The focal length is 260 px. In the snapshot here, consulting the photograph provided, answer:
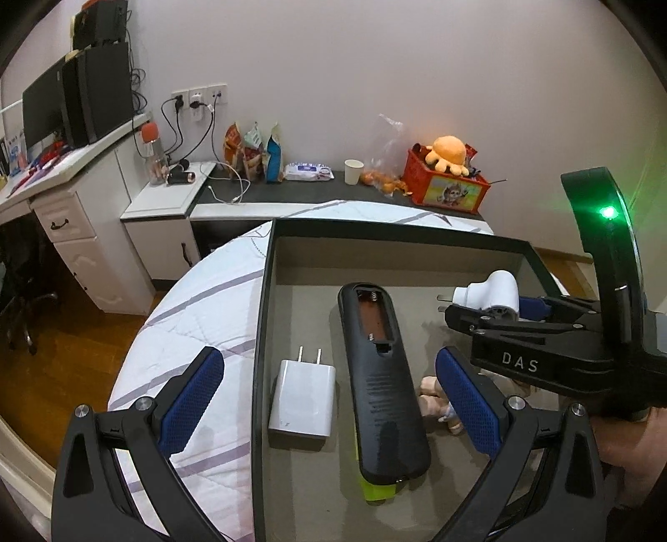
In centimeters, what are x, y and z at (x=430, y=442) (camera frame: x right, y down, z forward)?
(7.4, 11.9, 14.4)

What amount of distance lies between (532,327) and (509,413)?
7.4 centimetres

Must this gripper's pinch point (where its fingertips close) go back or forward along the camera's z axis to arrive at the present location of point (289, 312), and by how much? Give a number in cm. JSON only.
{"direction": "forward", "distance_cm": 7.6}

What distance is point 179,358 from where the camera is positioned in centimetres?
16.8

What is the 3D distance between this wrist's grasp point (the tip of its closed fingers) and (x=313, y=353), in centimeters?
6.1

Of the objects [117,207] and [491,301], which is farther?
[117,207]

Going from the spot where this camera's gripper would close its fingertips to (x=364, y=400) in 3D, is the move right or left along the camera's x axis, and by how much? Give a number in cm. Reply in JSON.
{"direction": "right", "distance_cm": 2.2}

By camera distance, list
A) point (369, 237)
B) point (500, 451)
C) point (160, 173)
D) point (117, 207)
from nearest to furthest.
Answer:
point (500, 451) → point (369, 237) → point (117, 207) → point (160, 173)

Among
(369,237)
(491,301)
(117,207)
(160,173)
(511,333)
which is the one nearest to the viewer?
(511,333)

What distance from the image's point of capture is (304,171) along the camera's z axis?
97.0 cm

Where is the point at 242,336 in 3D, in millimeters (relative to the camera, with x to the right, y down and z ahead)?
(-67, 48, 189)

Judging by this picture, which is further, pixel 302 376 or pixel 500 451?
pixel 302 376

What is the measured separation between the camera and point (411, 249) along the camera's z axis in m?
0.227

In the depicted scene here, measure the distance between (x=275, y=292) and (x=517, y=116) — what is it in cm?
139.7

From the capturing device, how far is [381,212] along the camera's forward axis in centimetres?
32.5

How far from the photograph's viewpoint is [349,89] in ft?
2.634

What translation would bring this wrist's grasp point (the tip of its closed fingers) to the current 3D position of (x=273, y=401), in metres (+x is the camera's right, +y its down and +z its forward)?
(-0.032, 0.042, 0.009)

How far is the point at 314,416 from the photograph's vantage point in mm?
135

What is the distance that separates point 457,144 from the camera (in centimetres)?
81.3

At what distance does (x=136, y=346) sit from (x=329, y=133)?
101.7cm

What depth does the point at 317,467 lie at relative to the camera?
13.0 centimetres

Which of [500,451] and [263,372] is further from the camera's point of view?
[263,372]

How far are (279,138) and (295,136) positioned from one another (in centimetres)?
6.8

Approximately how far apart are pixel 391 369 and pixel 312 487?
94mm

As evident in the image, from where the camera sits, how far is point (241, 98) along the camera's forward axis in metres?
0.795

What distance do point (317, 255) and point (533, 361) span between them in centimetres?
18.0

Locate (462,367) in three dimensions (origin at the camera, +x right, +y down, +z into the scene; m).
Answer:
(0.051, 0.035, 0.083)
